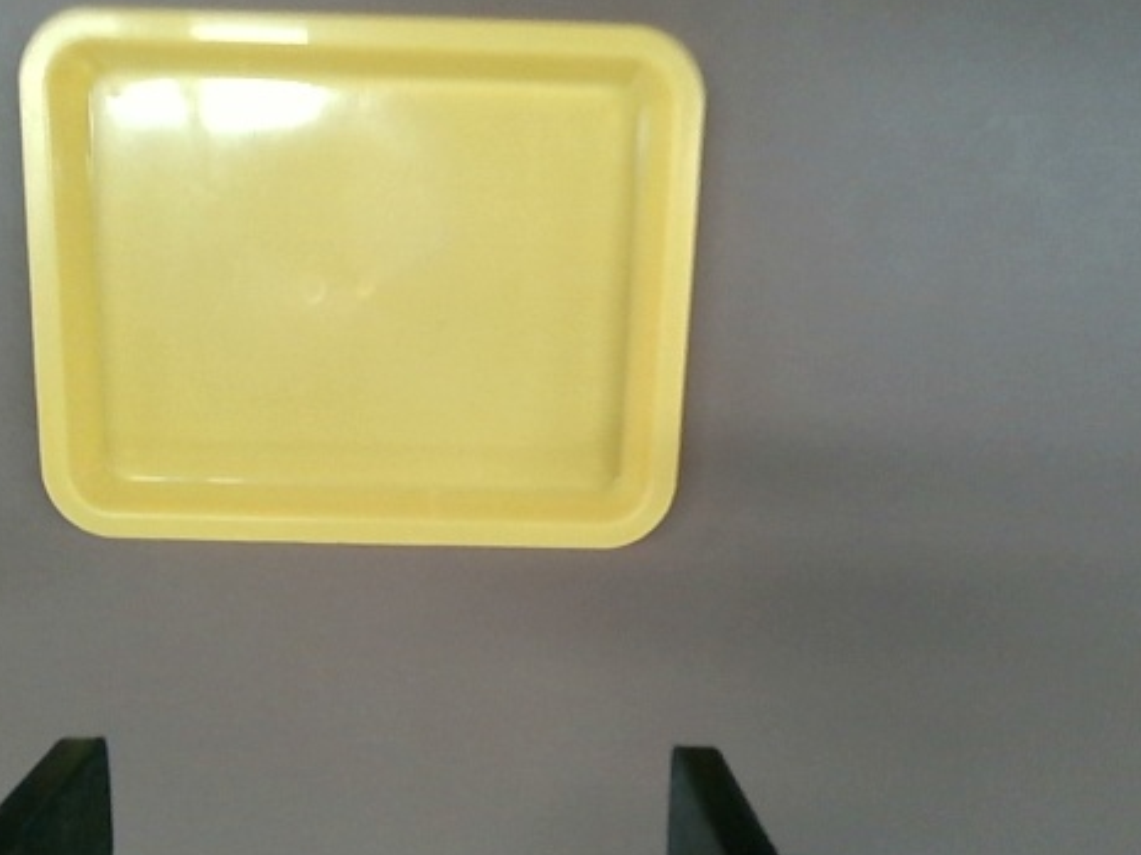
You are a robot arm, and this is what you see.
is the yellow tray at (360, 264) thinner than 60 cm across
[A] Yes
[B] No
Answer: A
